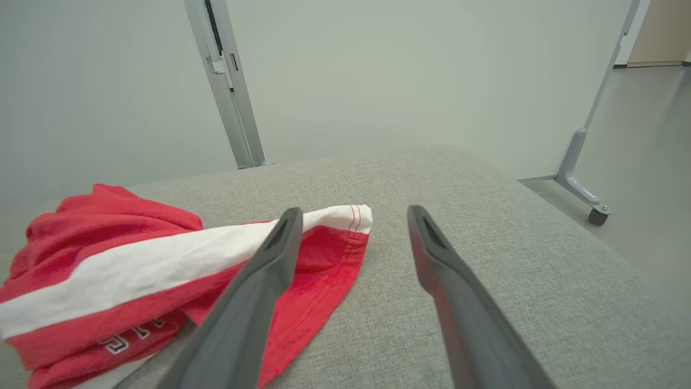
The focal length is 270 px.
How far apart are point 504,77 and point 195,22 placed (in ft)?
2.420

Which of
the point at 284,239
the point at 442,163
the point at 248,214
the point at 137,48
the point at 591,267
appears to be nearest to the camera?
the point at 284,239

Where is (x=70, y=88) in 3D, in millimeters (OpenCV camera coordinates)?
(-586, -224, 542)

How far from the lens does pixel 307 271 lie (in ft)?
0.732

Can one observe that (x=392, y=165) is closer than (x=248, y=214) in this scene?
No

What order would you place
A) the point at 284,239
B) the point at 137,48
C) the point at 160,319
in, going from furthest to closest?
the point at 137,48 → the point at 160,319 → the point at 284,239

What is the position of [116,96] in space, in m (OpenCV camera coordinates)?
(-0.501, -0.211, 0.569)

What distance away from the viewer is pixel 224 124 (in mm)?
647

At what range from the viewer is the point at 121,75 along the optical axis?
1.805ft

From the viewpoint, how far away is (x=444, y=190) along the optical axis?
331 millimetres

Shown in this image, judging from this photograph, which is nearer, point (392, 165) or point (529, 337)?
point (529, 337)

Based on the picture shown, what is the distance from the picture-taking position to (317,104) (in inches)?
26.07

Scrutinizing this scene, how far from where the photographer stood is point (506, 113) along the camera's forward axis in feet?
2.433

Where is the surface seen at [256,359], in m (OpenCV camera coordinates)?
(-0.021, 0.040, 0.063)

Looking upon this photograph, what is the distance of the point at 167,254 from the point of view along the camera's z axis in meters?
0.165

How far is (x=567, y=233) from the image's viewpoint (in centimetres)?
26.4

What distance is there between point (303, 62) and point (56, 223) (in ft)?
1.785

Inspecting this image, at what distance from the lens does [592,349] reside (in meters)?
0.169

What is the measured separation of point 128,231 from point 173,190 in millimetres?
206

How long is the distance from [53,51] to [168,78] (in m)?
0.219

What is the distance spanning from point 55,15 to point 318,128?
1.851 feet

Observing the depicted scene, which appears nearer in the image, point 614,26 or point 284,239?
point 284,239

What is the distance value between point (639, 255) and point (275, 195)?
970mm
